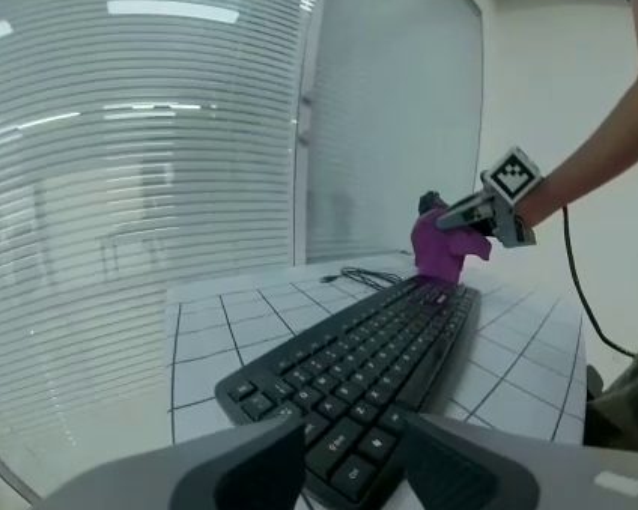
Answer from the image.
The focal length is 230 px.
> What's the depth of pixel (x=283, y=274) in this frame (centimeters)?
About 53.3 cm from the camera.
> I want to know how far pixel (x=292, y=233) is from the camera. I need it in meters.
Roughly 0.624 m.
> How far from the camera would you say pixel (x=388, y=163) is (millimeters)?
Roughly 769 mm from the viewpoint.
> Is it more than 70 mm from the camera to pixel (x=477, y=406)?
yes
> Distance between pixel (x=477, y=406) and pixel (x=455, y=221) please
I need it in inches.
approx 12.6 in
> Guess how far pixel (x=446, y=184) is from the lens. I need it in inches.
Approximately 38.4 in.
